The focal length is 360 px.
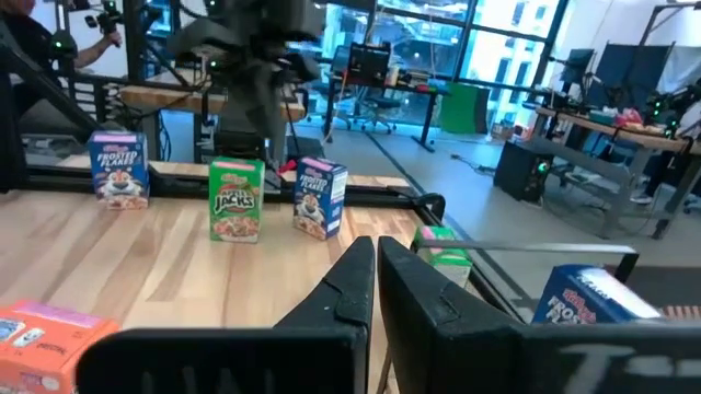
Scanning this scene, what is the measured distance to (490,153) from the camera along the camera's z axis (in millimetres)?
4801

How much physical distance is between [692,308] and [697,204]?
7.215ft

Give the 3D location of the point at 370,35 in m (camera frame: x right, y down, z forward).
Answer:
(0.310, -2.029, 4.525)

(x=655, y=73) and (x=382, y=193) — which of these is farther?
(x=655, y=73)

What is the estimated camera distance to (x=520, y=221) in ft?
9.960

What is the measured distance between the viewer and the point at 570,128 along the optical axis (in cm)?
366.4

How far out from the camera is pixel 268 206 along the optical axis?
26.61 inches

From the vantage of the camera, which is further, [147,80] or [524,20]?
[524,20]

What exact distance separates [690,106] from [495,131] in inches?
101.56

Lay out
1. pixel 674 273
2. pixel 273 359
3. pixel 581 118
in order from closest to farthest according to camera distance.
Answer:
pixel 273 359
pixel 674 273
pixel 581 118

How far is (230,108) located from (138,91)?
1198mm

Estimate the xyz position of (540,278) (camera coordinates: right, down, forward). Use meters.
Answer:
(1.220, 0.520, 2.237)

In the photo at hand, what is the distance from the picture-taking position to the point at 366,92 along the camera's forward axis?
5000mm

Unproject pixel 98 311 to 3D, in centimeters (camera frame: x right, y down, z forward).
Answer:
(-26.7, 12.5, 38.3)

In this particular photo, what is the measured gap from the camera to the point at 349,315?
0.203 feet

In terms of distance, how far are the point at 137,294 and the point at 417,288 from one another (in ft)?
1.438

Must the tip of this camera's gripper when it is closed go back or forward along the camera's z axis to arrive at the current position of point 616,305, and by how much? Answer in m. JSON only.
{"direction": "forward", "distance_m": 0.128}

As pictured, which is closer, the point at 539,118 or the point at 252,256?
the point at 252,256

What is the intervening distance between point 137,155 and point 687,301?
2.978m

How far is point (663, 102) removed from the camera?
8.573ft

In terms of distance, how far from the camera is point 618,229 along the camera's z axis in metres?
3.071

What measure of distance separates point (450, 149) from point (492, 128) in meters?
0.726

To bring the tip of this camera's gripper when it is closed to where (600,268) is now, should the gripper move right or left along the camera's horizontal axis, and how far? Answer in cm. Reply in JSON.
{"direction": "right", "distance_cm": 19.1}

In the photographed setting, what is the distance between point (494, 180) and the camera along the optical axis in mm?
3873

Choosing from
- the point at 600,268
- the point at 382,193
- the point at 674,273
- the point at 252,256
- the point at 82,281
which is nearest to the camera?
the point at 600,268

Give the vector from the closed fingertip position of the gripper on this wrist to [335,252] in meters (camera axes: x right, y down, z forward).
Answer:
(-0.027, 0.070, 0.452)

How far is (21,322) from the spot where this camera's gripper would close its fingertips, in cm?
23.4
